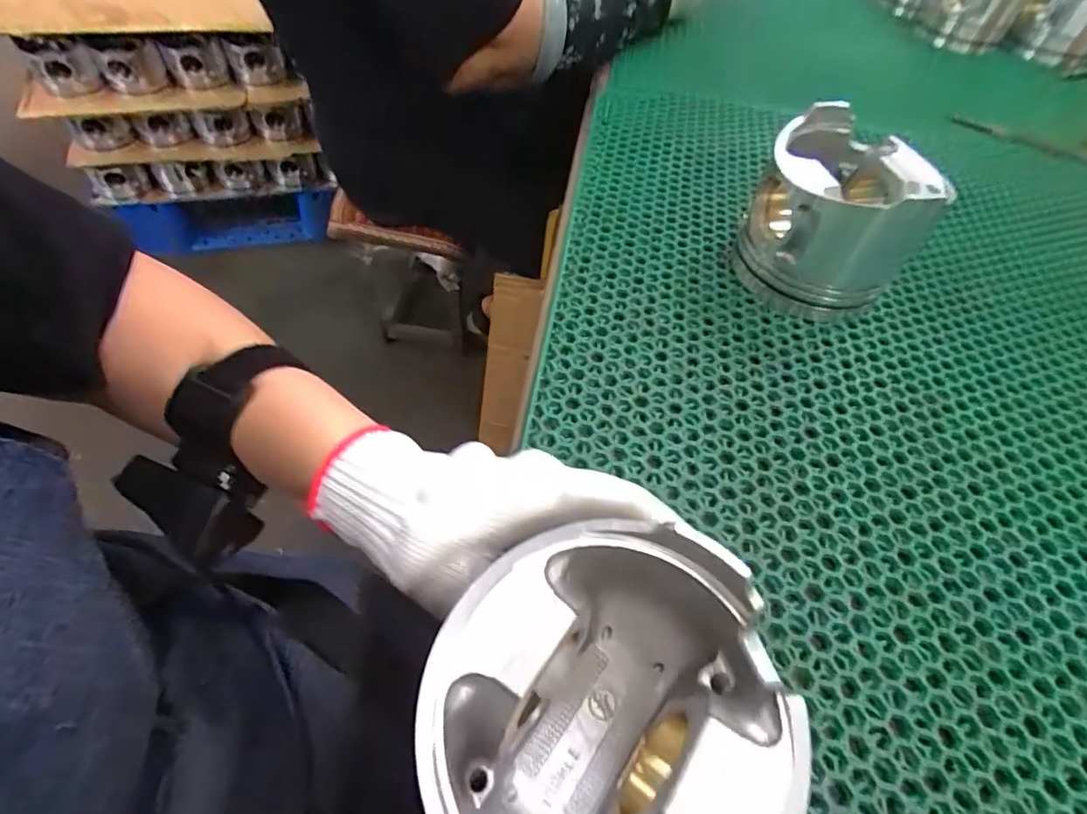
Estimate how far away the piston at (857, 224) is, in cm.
38.6
